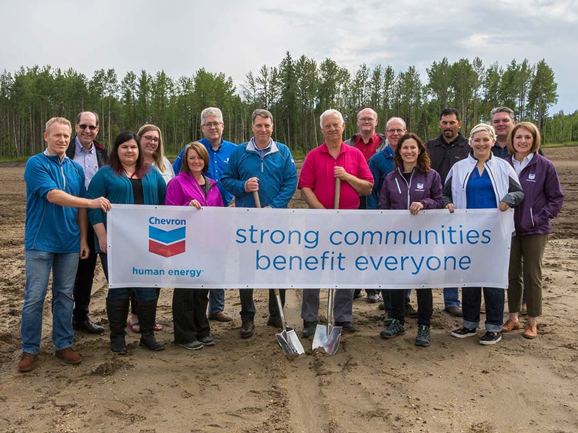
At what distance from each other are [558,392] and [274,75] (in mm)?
59269

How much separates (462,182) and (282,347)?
265cm

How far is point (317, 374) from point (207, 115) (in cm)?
357

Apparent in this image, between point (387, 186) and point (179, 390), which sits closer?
point (179, 390)

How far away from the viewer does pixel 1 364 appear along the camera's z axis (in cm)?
480

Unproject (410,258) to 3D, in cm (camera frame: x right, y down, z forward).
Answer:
(131, 45, 521)

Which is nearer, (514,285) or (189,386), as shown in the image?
(189,386)

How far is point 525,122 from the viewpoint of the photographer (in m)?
5.77

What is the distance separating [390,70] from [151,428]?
63895 millimetres

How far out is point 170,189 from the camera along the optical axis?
16.5 ft

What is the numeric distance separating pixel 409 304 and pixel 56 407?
4.51 metres

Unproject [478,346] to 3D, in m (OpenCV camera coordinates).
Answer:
(2.06, 1.42, 5.26)

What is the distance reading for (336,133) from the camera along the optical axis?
207 inches

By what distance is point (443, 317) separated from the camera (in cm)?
633

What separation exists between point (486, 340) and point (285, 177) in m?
2.86

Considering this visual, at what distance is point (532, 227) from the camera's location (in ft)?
17.4

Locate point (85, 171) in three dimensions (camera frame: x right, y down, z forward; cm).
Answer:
(-228, -51, 541)

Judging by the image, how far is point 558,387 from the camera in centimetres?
430

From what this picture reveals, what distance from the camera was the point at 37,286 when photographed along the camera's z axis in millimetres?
4529

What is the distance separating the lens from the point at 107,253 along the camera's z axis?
4.88 m
